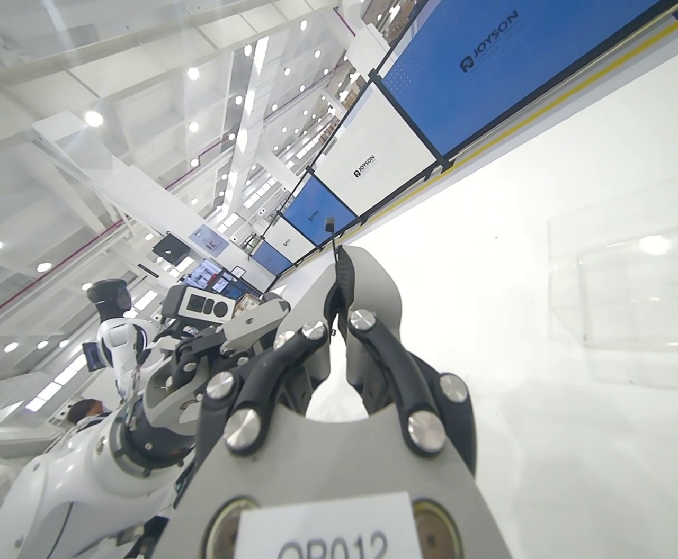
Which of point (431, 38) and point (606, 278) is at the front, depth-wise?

point (606, 278)

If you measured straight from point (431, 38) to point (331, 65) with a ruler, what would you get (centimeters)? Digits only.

605

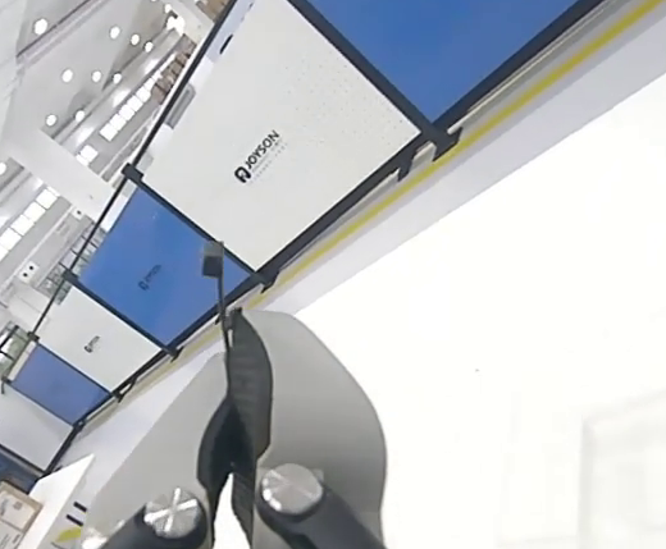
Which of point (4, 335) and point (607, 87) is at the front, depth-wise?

point (607, 87)

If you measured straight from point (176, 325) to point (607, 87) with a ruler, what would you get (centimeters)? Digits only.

295

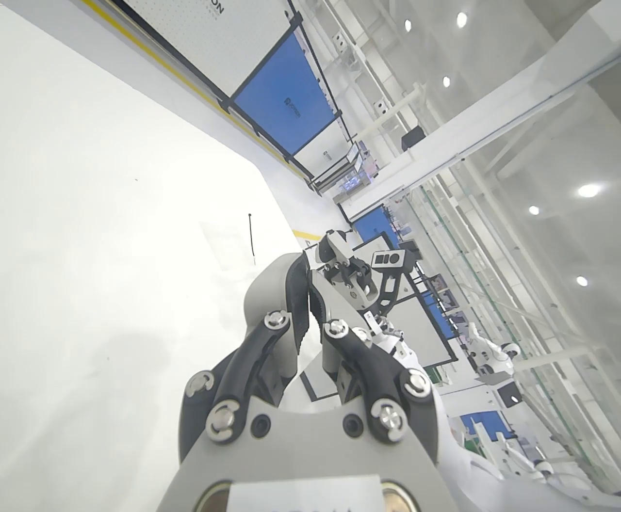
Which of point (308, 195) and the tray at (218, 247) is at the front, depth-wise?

tray at (218, 247)

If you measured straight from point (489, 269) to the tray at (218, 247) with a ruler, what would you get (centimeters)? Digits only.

527

